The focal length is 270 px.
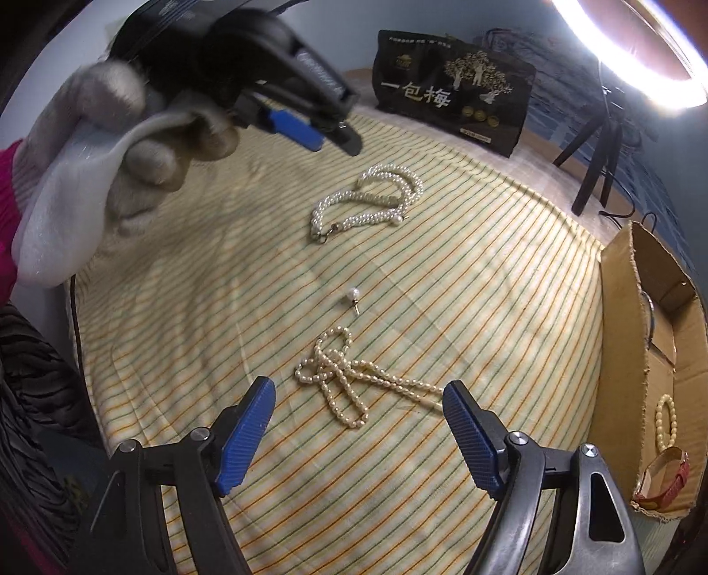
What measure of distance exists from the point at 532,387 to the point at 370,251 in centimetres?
15.7

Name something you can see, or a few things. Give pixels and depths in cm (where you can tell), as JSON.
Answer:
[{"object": "single pearl stud", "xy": [352, 293], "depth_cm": 18.4}, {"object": "red-strapped watch", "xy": [663, 483]}, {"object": "cardboard box", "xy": [629, 353]}, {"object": "thinner cream bead strand", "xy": [340, 377]}, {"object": "bead bracelet", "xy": [665, 419]}]

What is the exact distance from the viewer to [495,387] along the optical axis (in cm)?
15.5

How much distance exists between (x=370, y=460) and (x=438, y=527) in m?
0.06

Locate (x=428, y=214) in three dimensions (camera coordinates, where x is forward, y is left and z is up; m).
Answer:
(0.229, -0.064, 0.084)

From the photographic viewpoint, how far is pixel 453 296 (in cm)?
18.7

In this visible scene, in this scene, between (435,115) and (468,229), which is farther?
(435,115)

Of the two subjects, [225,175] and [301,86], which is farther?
[225,175]

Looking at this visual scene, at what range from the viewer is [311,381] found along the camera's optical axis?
15.9 cm

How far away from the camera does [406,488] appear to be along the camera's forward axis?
0.13 meters

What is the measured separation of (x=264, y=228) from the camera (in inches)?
8.75

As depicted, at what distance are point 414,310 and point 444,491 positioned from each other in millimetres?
119

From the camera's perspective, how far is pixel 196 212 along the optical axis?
238 mm

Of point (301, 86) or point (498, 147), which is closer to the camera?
point (301, 86)

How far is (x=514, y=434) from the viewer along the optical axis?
7.1 centimetres

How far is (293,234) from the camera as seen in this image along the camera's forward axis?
0.713 feet

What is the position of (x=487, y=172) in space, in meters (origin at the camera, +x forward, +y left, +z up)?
(0.268, -0.155, 0.160)

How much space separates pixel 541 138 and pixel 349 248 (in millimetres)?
484
